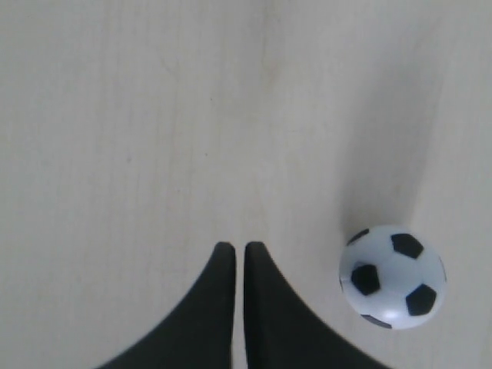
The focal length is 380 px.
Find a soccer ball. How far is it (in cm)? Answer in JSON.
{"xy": [393, 277], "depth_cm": 12.0}
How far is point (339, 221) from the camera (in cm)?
15.0
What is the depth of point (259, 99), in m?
0.14
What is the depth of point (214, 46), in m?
0.13
